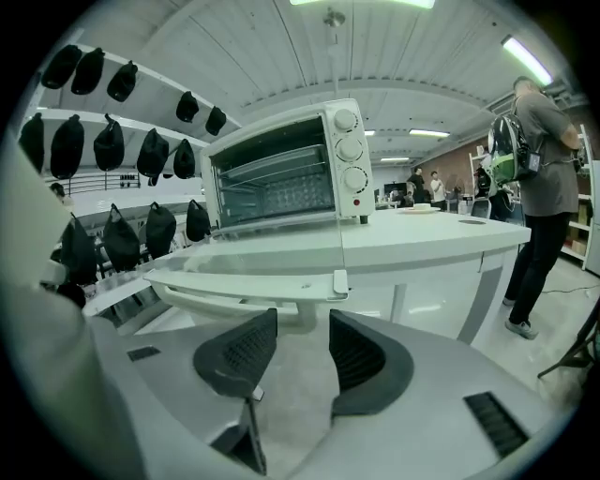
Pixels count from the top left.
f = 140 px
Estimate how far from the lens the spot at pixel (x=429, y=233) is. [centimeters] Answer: 15.3 centimetres
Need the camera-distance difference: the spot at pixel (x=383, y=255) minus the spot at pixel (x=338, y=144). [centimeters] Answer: -10.0 centimetres
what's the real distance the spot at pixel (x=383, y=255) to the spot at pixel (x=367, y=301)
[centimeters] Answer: 118.3 centimetres
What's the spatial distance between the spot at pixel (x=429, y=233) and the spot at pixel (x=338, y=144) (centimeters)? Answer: 22.1 centimetres
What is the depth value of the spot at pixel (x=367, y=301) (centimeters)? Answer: 109.8 centimetres
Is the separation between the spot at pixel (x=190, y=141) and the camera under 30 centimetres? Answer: no
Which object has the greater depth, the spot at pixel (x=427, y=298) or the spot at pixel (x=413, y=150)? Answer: the spot at pixel (x=413, y=150)
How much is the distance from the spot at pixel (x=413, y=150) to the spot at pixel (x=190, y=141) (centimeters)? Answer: 619.5 centimetres
